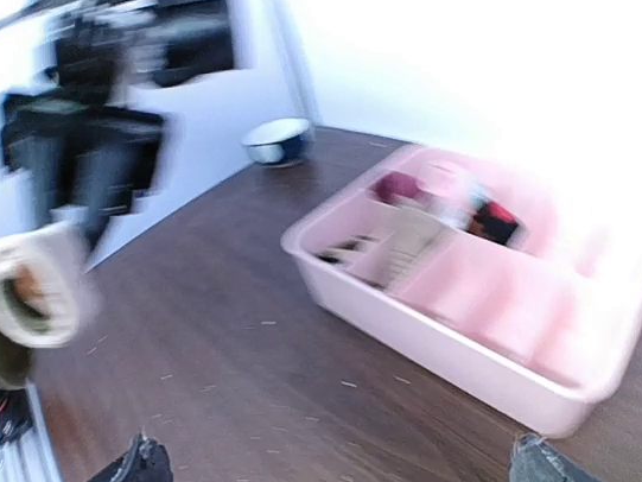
Please report the distance between the lens and the bowl at pixel x=280, y=141.
667 mm

What distance separates pixel x=77, y=223 from the camera?
160 mm

Between pixel x=233, y=473 and the roll at pixel x=30, y=296, what's closest to the camera?
the roll at pixel x=30, y=296

Under 170 mm from the camera, pixel x=438, y=446?
nope

Distance of pixel x=577, y=343 from the lens?
297 mm

Pixel x=415, y=393 is how far from the camera?
317 mm

Let me know the depth of pixel x=169, y=445.
324 mm

